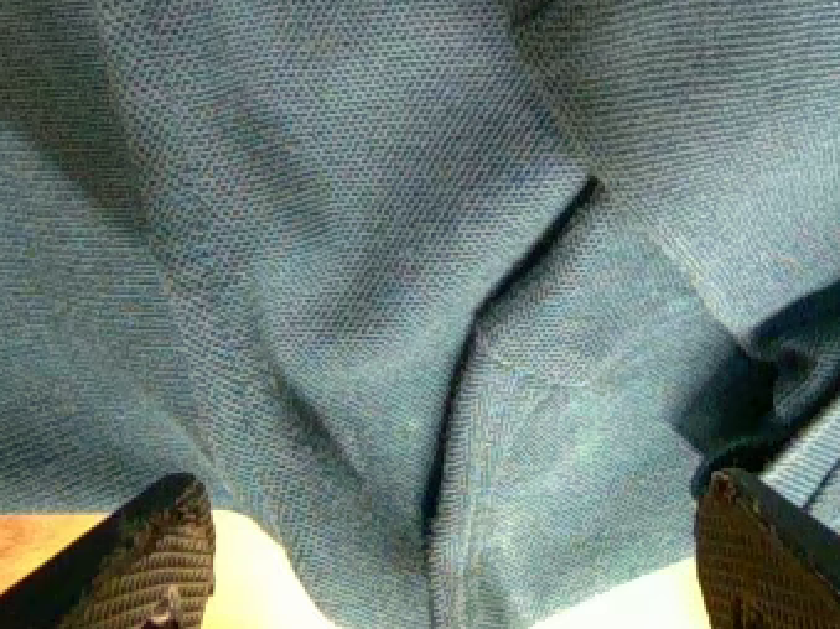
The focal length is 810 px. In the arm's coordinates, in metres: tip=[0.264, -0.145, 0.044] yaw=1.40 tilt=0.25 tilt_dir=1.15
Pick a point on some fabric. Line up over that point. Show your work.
Fabric: at (437, 154)
Going straight down, the gripper lands at: (385, 296)
Offset right in the picture ≈ 0.010 m
Offset up in the picture ≈ 0.024 m
Picture right, in the arm's axes = (cos(yaw), sin(yaw)) = (cos(1.40), sin(1.40)) = (0.170, 0.985)
Picture up, in the arm's axes = (-sin(yaw), cos(yaw)) = (-0.985, 0.170)
Move = offset right × picture right + offset up × picture up = 0.010 × (0.170, 0.985) + 0.024 × (-0.985, 0.170) = (-0.022, 0.014) m
Goal = tip + move = (0.264, -0.145) + (-0.022, 0.014) = (0.242, -0.131) m
Distance to move = √((-0.022)² + 0.014²) = 0.026 m
Lined up to begin with (within 0.02 m)? 0.026 ≥ 0.02, so no
